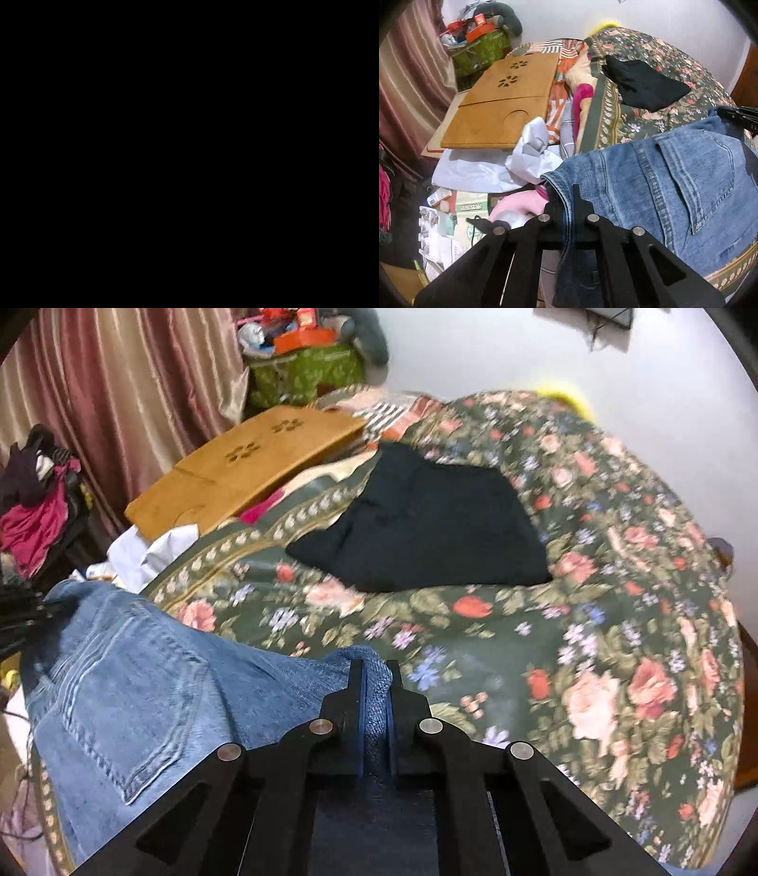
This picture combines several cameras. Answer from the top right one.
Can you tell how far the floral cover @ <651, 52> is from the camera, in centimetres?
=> 44 centimetres.
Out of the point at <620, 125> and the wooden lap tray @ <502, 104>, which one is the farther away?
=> The wooden lap tray @ <502, 104>.
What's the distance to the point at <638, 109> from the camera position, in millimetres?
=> 285 millimetres.
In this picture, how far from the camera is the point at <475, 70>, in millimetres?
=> 969 millimetres.
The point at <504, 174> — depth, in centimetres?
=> 35 centimetres.
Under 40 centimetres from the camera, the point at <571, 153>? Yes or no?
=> Yes.
